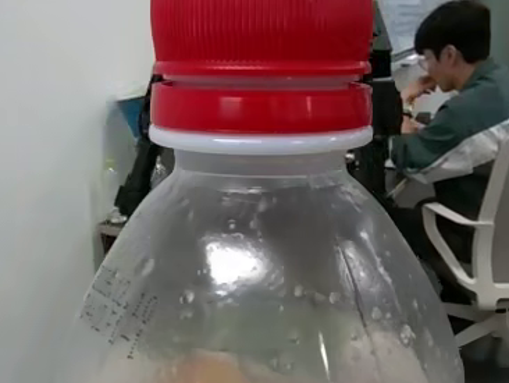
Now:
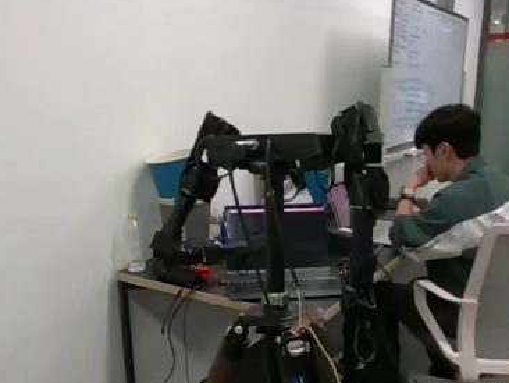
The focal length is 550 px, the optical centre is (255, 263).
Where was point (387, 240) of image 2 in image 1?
[390, 162]
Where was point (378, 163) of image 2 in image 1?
[388, 77]
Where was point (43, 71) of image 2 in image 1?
out of view
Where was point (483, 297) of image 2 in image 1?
[499, 217]
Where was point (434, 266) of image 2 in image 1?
[443, 187]
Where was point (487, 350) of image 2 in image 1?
[505, 273]
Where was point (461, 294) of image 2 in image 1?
[475, 216]
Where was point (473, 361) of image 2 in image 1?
[491, 286]
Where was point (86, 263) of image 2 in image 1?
[63, 220]
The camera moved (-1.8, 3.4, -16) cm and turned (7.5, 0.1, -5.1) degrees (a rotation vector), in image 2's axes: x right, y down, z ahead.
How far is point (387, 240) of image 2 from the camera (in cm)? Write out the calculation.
Same point in image 1: (390, 162)
Lens distortion: small
Without the rotation = (390, 162) rotated by (-7.5, -0.1, 5.1) degrees = (392, 247)
Parallax in y = 247 - 240 = 7 px, too small to triangulate
Estimated depth ≈ 228.9 cm
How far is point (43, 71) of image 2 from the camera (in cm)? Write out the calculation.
Same point in image 1: out of view, so can't triangulate
Estimated depth ≈ 157.3 cm
